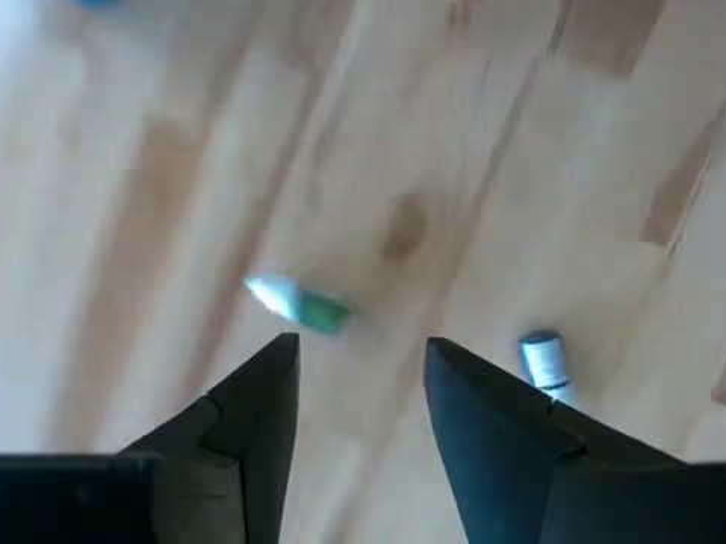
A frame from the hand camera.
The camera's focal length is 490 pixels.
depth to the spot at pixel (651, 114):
237 mm
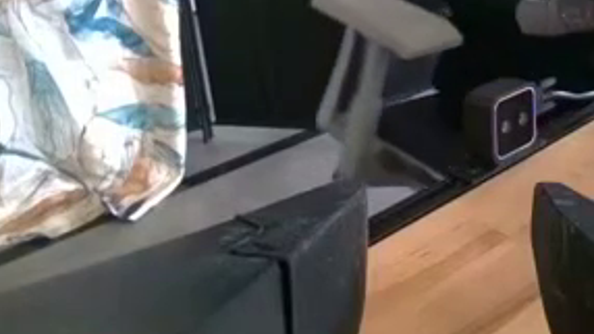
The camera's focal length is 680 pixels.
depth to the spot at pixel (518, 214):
411 mm
